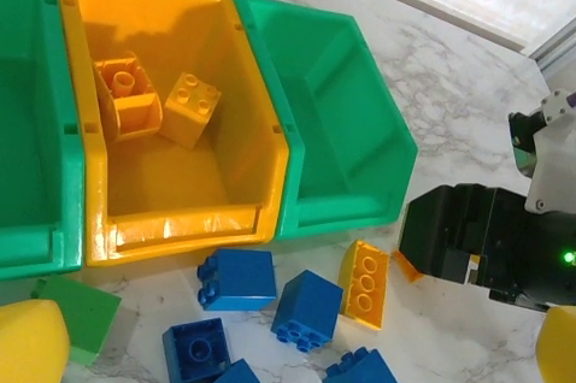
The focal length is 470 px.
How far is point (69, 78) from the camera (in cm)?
25.0
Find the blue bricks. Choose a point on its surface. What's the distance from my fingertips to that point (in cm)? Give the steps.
Where the fingertips would meet: at (302, 329), depth ≈ 9.5 cm
Blue bricks: at (305, 311), depth ≈ 30.6 cm
Ahead = object depth - fingertip depth = 30.6 - 9.5 = 21.1 cm
Right of the fingertips ≈ 0.4 cm
Down from the fingertips ≈ 5.4 cm
Straight-line distance = √(ahead² + right² + down²) = √(21.1² + 0.4² + 5.4²) = 21.8 cm
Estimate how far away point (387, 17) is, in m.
0.616
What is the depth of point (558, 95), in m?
0.303
